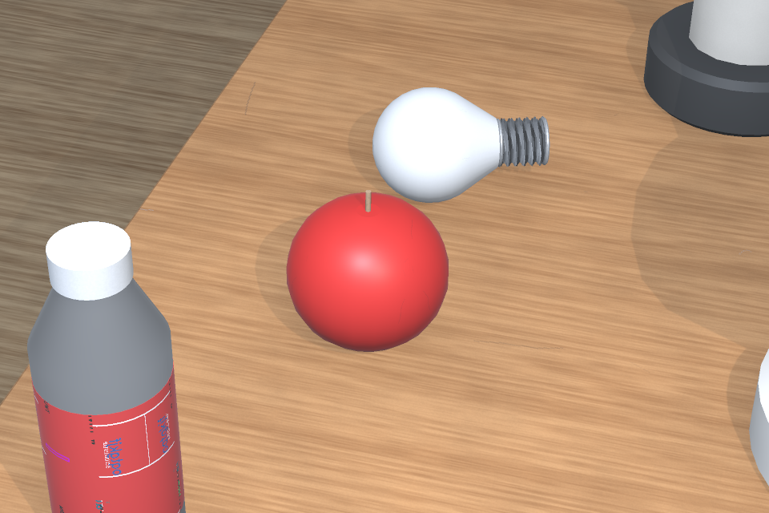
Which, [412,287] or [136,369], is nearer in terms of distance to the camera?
[136,369]

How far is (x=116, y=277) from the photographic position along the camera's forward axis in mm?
585

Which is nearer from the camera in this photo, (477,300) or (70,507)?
(70,507)

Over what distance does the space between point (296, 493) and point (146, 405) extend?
0.105 meters

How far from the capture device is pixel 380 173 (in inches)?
33.49

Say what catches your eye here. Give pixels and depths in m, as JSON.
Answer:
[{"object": "bulb", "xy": [449, 144], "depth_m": 0.824}]

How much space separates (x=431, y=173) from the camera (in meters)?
0.827

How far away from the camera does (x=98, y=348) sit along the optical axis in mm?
592

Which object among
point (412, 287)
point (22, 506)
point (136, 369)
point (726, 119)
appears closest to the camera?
point (136, 369)

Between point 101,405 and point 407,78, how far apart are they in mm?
414

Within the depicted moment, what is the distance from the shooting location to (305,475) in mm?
698

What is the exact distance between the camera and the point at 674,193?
34.32 inches

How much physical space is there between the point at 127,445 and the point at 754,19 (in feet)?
1.487

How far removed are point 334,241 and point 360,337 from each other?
4.4 centimetres

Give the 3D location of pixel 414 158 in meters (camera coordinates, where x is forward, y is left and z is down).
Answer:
(0.825, -0.015, -0.049)

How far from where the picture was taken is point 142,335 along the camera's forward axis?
1.969ft

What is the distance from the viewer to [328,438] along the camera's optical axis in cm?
71.6

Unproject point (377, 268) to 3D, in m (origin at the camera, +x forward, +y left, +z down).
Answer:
(0.720, 0.003, 0.005)
